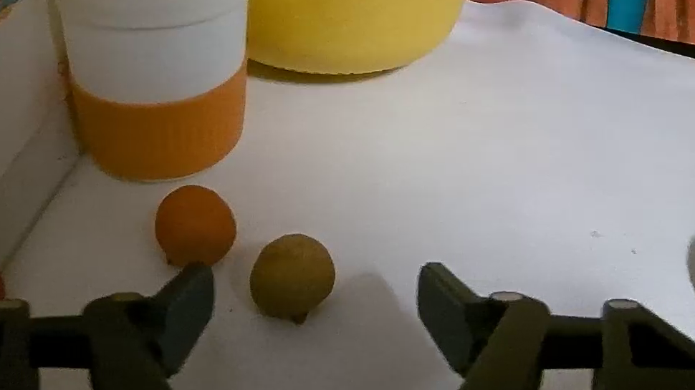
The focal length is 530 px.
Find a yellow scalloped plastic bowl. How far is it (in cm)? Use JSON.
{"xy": [354, 6], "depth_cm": 25.2}
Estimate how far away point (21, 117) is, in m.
0.18
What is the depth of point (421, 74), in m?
0.32
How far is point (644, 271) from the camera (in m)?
0.19
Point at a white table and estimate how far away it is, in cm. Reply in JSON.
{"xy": [490, 135], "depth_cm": 27.3}
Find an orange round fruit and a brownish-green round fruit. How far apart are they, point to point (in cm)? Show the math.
Orange round fruit: at (196, 225), depth ≈ 17.9 cm
Brownish-green round fruit: at (293, 275), depth ≈ 16.4 cm
Difference in the image plane ≈ 3.6 cm
Depth difference = 17.9 − 16.4 = 1.5 cm
Straight-line distance = √(difference in the image plane² + depth difference²) = √(3.6² + 1.5²) = 3.9 cm
